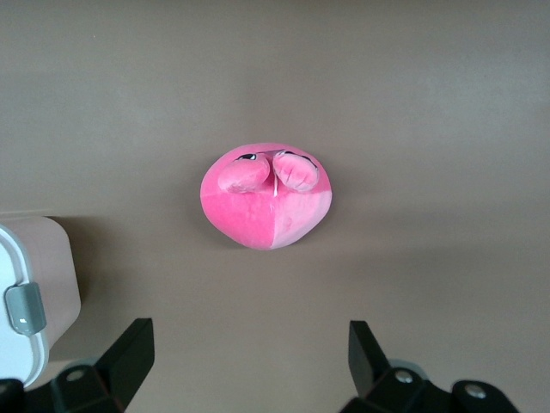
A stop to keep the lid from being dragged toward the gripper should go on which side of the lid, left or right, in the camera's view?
right
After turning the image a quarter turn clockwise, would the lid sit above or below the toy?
above
